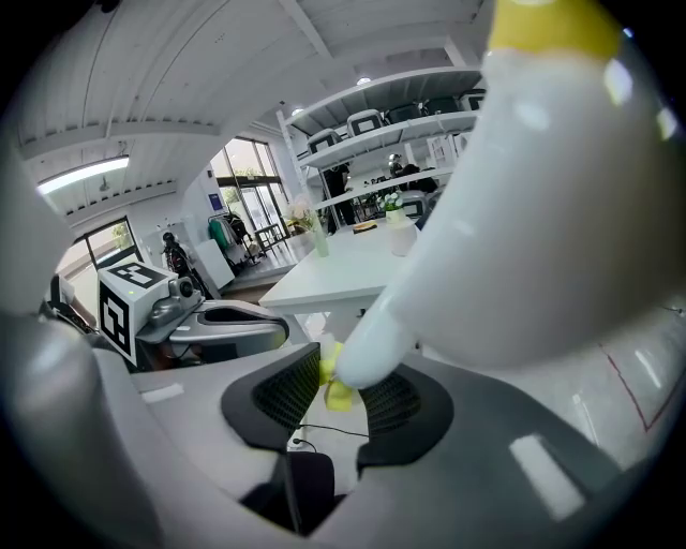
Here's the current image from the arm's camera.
> What's the distance to the spot at pixel <257, 334> from the camera position?
Approximately 0.13 m
> Under 0.2 m from the camera, the spot at pixel <205, 354>? Write 1 for yes and 0 for no.
1
> Please report the distance between the lens and the spot at pixel <281, 149>.
Approximately 5.63 m
> Identify whichever of the spot at pixel <235, 260> and the spot at pixel <261, 242> lies farther from the camera.
The spot at pixel <261, 242>
> Is it the spot at pixel <301, 156> or the spot at pixel <249, 254> that's closer to the camera?
The spot at pixel <249, 254>
> How far is the spot at pixel <301, 156> away from the spot at pixel <257, 334>?
Approximately 7.71 m
